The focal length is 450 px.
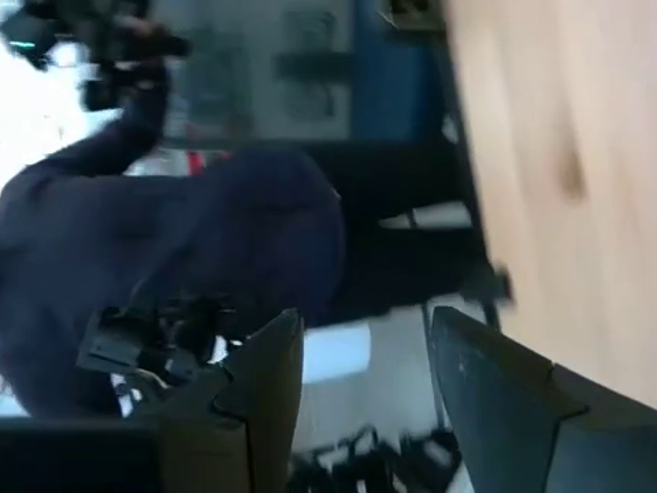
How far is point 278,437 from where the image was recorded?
0.075 meters

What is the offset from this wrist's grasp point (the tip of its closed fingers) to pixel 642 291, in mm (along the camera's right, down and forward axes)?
(143, 2, 106)

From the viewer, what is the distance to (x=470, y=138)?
336 mm

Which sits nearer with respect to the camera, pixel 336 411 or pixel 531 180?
pixel 531 180

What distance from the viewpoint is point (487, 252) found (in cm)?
33.2

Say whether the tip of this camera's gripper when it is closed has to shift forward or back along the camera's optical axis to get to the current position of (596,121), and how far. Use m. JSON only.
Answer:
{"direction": "forward", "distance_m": 0.120}

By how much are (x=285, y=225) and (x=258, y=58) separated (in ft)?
2.677

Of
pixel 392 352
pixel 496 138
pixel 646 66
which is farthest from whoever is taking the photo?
pixel 392 352

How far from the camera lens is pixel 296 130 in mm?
1311

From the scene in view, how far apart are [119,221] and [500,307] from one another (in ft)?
1.512

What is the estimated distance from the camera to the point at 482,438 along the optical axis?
79 mm

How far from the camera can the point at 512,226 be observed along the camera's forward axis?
30.2 cm

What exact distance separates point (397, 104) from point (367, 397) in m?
0.981

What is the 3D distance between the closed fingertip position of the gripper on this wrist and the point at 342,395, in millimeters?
1512

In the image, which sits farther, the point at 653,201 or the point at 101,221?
the point at 101,221

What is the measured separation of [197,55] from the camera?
3.965ft

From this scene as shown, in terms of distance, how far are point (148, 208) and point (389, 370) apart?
1155 millimetres

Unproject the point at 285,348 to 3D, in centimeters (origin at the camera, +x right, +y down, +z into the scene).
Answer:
(-0.8, 1.9, 8.1)

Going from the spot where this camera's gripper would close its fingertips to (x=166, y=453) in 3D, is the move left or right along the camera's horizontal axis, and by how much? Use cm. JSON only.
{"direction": "left", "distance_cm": 2.2}

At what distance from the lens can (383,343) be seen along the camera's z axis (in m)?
1.510

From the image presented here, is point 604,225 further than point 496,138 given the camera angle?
No

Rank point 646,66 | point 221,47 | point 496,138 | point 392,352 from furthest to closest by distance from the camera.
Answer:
point 392,352
point 221,47
point 496,138
point 646,66

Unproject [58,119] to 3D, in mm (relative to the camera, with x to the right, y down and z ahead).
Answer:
(-1574, -736, 2547)

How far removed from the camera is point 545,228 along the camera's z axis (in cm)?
27.3

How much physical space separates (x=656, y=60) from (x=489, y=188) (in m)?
0.134

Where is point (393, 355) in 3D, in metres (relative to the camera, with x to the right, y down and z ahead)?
(0.221, 0.372, 1.517)

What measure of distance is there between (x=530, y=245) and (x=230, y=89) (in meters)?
1.134
